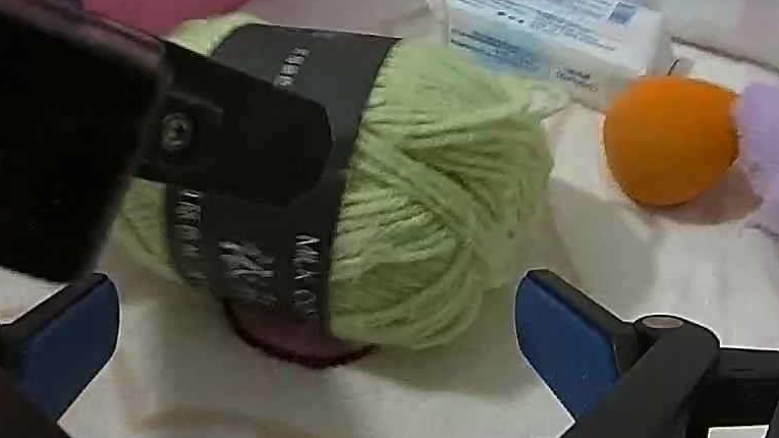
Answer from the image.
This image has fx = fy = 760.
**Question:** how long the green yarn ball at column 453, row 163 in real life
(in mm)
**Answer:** About 70mm

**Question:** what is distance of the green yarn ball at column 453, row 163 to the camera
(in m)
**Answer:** About 0.166m

